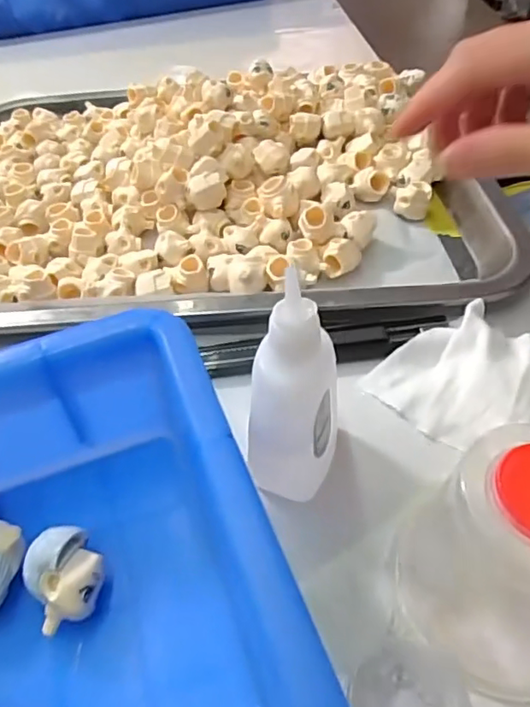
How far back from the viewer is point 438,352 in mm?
257

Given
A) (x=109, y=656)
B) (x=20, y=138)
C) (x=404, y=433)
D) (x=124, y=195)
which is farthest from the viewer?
(x=20, y=138)

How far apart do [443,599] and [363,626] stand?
2.7 centimetres

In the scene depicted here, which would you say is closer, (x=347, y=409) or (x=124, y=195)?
(x=347, y=409)

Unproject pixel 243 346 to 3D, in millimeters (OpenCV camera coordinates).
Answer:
(-11, -5, 263)

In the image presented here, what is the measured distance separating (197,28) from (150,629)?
23.01 inches

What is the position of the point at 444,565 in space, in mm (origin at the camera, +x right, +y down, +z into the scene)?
(57, 67, 196)

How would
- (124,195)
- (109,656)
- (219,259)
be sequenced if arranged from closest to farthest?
(109,656) → (219,259) → (124,195)

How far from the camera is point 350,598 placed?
0.619ft

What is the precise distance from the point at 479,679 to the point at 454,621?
1.5cm

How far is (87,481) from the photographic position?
0.223 m

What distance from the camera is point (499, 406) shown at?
0.234 m

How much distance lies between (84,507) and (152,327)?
0.077 m

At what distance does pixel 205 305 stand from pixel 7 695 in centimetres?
16.3

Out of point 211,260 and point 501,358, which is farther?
point 211,260

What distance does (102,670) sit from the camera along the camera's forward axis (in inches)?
7.17

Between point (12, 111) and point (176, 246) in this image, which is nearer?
point (176, 246)

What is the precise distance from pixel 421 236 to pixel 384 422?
13.2 centimetres

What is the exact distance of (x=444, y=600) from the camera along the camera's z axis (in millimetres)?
189

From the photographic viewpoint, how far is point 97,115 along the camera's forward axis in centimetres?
40.5

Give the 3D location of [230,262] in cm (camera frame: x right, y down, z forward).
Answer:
(-1.8, -4.8, 28.0)

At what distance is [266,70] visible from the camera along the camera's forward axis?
14.64 inches

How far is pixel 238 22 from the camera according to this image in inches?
22.89
